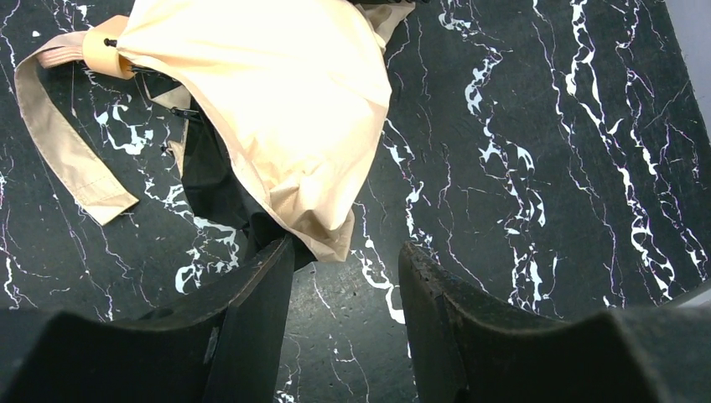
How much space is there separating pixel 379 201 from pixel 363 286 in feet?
0.239

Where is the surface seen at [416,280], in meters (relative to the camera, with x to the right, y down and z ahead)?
(0.020, 0.022, 0.107)

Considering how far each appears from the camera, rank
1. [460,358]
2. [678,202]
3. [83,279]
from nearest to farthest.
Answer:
[460,358], [83,279], [678,202]

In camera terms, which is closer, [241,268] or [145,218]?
[241,268]

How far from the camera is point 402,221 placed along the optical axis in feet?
1.029

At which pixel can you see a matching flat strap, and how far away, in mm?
[59,143], 255 mm

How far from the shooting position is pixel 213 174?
0.169m

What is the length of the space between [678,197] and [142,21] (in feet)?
1.614

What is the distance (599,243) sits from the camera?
353 mm

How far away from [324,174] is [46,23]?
0.872 feet

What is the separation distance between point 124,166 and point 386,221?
210 millimetres

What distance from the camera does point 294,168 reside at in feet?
0.496

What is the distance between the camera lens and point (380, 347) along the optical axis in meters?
0.309

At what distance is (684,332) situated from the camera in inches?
1.27

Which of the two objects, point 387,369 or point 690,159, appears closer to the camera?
point 387,369

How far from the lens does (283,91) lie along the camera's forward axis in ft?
0.551

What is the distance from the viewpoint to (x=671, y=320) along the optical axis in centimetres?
3.3

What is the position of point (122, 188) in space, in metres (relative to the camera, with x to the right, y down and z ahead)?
(-0.169, -0.012, 0.269)
